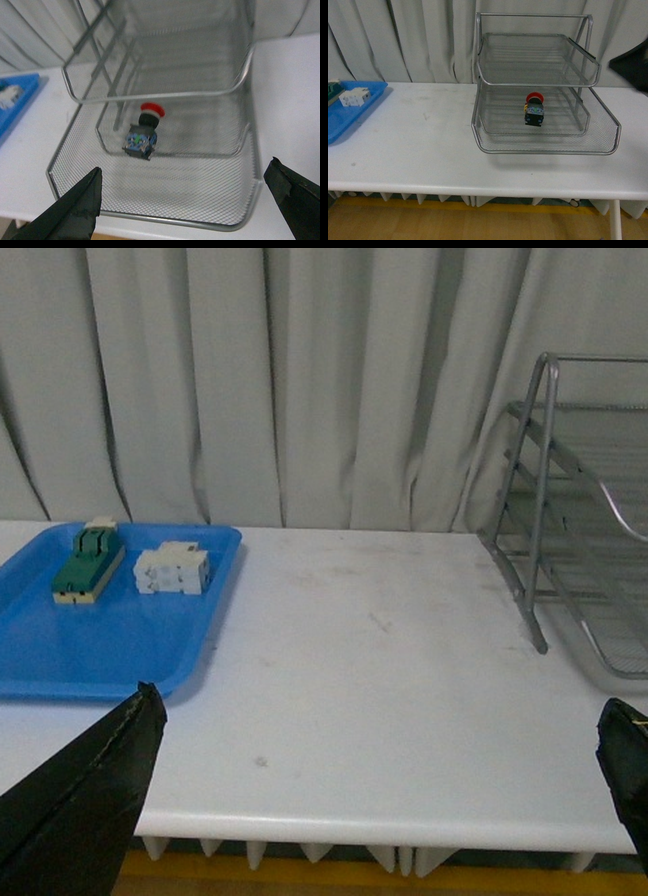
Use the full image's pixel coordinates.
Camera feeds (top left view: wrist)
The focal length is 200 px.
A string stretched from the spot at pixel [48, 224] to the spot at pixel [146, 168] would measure 31.6 cm.
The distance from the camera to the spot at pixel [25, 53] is 62.4 cm.
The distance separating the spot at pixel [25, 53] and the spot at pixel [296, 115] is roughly 74.4 cm.
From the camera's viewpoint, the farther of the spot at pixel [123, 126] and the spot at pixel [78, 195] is the spot at pixel [123, 126].
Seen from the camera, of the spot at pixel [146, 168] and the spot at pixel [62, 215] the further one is the spot at pixel [146, 168].
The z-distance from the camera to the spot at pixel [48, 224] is 6.4 cm.
